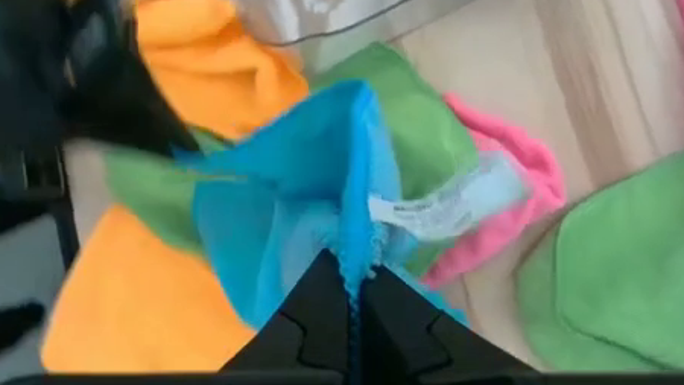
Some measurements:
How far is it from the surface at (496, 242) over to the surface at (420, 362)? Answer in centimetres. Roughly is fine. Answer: 33 cm
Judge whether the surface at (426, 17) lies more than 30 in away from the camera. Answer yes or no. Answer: no
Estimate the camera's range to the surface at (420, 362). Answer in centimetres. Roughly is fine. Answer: 6 cm
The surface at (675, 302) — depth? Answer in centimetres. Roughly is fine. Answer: 35 cm
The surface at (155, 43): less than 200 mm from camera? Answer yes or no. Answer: no
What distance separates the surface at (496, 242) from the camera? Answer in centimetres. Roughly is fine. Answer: 38 cm
